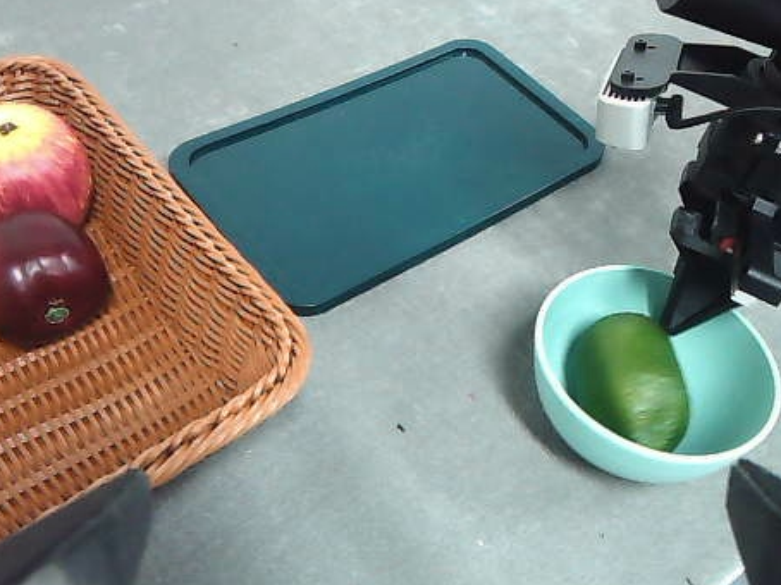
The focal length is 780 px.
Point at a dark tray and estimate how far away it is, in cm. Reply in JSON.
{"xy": [391, 166], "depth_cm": 51.7}
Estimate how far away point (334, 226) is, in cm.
47.8
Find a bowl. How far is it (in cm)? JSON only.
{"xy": [604, 432], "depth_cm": 34.8}
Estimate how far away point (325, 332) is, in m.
0.432
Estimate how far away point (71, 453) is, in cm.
36.7
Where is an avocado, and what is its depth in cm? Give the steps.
Location: (630, 379)
Edges: (576, 385), (683, 381)
Size in pixels = sqrt((683 - 576)**2 + (385 - 381)**2) = 107 px
True size ~ 5.2 cm
Depth = focal length * true size / size in pixels = 780 * 5.2 / 107 = 37.9 cm
